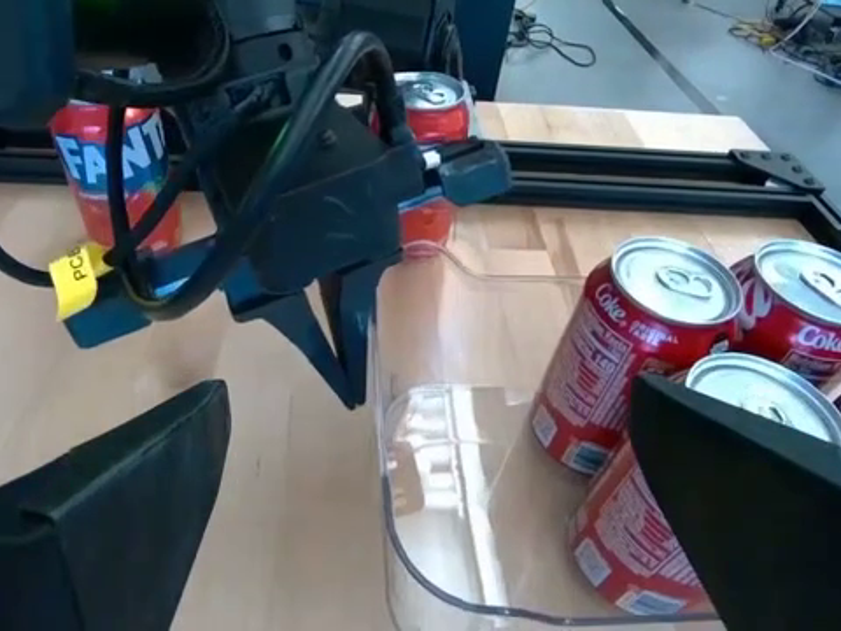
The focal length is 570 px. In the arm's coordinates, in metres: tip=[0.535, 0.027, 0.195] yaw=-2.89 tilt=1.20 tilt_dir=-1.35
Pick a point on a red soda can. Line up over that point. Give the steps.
Red soda can: at (81, 120)
Where the gripper would land: below the picture
Offset right in the picture ~ -0.180 m
Offset up in the picture ~ 0.251 m
Picture right, in the arm's axes = (cos(yaw), sin(yaw)) = (cos(-2.89), sin(-2.89)) = (-0.969, -0.249)
Picture up, in the arm's axes = (-sin(yaw), cos(yaw)) = (0.249, -0.969)
Move = offset right * picture right + offset up * picture up = -0.180 * (-0.969, -0.249) + 0.251 * (0.249, -0.969) = (0.237, -0.198) m
Goal = tip + move = (0.535, 0.027) + (0.237, -0.198) = (0.772, -0.171) m
Distance to move = sqrt(0.237**2 + (-0.198)**2) = 0.309 m
Lined up before the move (within 0.02 m)? 0.309 >= 0.02, so no
